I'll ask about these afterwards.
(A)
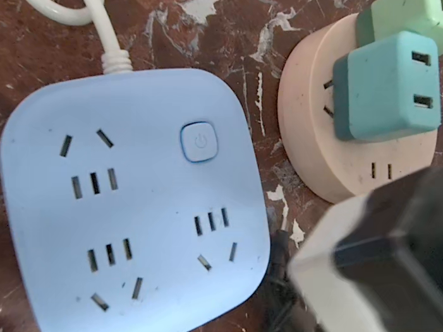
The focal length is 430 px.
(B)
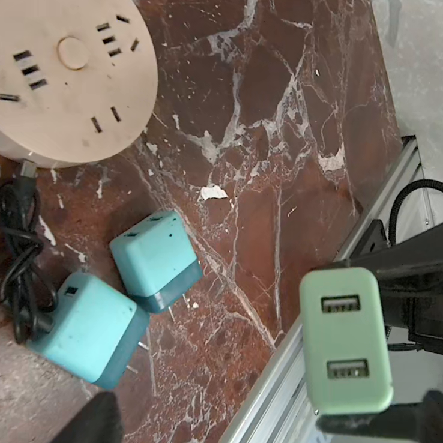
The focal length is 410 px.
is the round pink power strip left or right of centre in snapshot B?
left

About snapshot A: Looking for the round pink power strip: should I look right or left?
right

